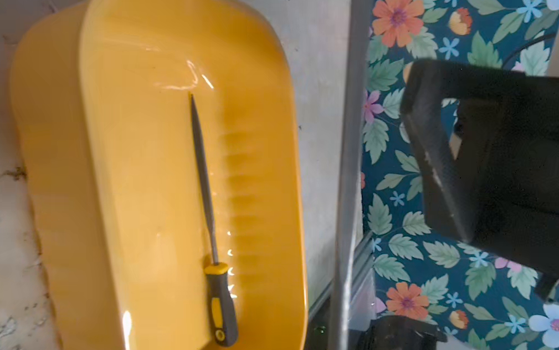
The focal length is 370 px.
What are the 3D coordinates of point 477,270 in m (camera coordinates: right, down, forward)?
(0.366, 0.165, 0.627)

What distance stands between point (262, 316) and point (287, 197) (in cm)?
9.7

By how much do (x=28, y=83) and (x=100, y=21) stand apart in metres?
0.05

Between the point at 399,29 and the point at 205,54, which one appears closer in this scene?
the point at 205,54

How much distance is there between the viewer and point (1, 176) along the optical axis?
0.18 metres

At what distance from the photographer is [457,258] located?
640 millimetres

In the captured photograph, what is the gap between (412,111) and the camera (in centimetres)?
8.5

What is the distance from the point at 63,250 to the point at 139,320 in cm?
8.3

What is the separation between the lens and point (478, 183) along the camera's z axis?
124 mm

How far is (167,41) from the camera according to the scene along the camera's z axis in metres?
0.25

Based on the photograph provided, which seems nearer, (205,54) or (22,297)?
(22,297)

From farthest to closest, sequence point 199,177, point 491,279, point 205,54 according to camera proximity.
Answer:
point 491,279 > point 199,177 > point 205,54

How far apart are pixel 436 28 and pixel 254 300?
0.52m

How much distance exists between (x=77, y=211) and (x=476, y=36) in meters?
0.62

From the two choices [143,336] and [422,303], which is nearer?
[143,336]

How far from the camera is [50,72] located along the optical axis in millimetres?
157

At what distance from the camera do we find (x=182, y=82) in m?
0.28

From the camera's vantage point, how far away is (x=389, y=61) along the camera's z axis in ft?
2.11

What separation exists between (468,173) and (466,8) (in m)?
0.56

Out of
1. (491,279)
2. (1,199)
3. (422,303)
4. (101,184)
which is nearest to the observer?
(101,184)

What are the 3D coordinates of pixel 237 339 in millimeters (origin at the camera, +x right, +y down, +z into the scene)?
(-33, 126, 301)

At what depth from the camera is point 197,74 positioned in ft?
0.93

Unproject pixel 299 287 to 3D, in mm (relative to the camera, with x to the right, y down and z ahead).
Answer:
(17, 84, 290)
